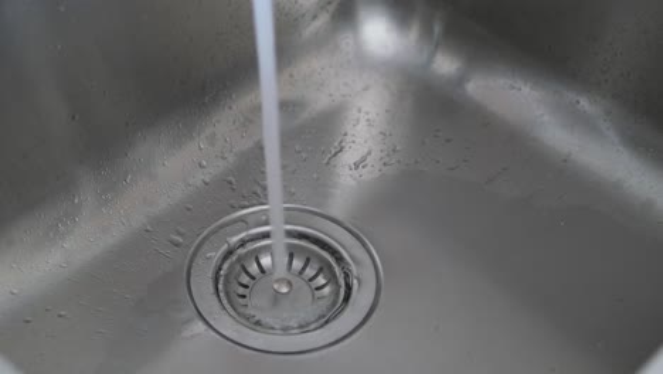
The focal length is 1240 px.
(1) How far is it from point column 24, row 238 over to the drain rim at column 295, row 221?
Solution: approx. 15.8 cm
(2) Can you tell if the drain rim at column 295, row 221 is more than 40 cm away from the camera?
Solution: yep
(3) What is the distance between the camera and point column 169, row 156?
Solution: approx. 76.0 cm
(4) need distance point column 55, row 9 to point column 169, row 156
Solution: approx. 11.8 cm
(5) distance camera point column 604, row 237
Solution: approx. 74.5 cm
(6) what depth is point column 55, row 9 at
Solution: approx. 69.5 cm
